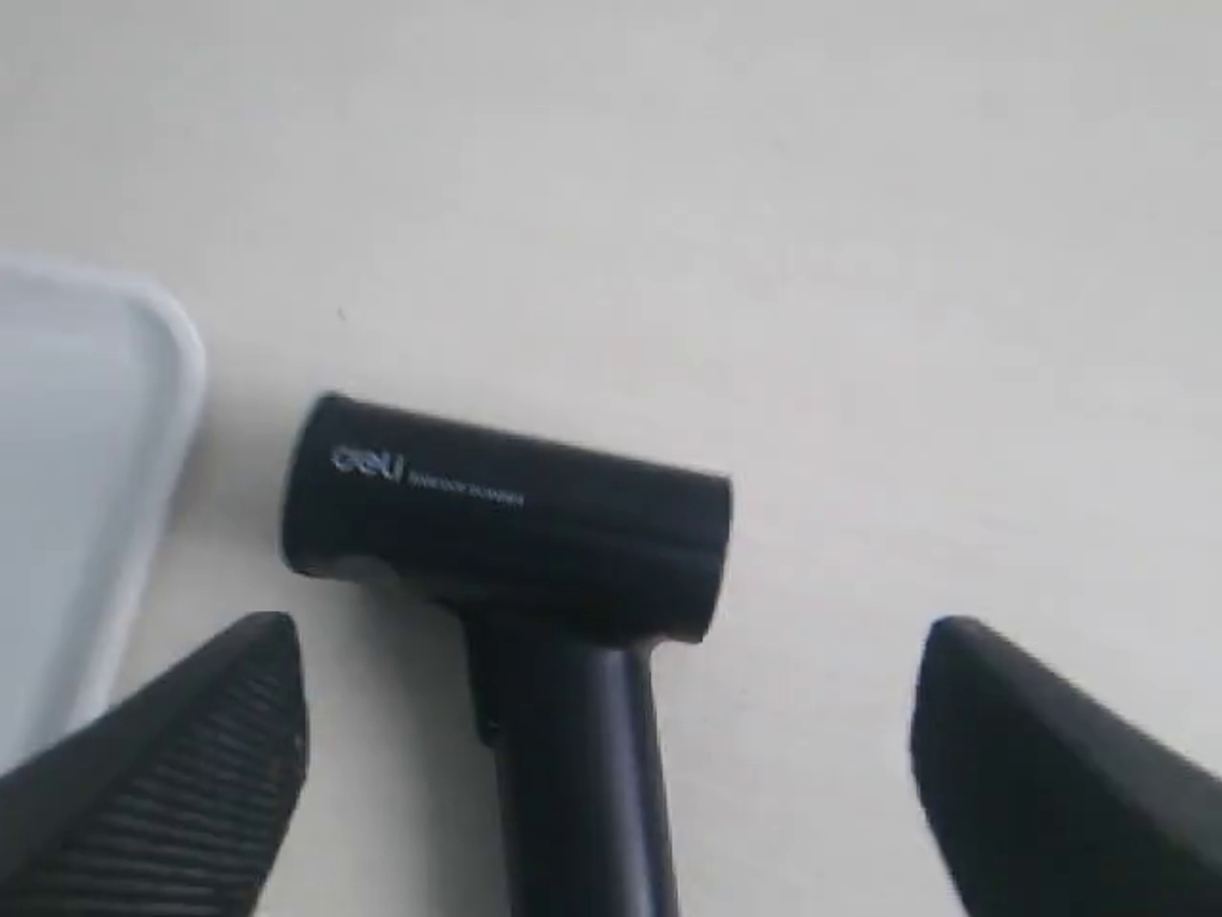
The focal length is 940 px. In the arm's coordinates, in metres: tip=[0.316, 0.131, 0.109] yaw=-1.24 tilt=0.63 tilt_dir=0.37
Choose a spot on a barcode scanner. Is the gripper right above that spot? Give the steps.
Barcode scanner: at (512, 526)
Going straight down, the gripper lands at: (607, 679)
Error right in the image ≈ -0.022 m
Error up in the image ≈ 0.032 m
Image right, in the arm's axes = (cos(yaw), sin(yaw)) = (cos(-1.24), sin(-1.24)) = (0.325, -0.946)
Image up, in the arm's axes = (-sin(yaw), cos(yaw)) = (0.946, 0.325)
Move = error right × image right + error up × image up = -0.022 × (0.325, -0.946) + 0.032 × (0.946, 0.325) = (0.023, 0.031) m
Target = tip + move = (0.316, 0.131) + (0.023, 0.031) = (0.339, 0.162) m
Length of the move = √(0.023² + 0.031²) = 0.039 m
Lined up (within 0.02 m)? 0.039 ≥ 0.02, so no
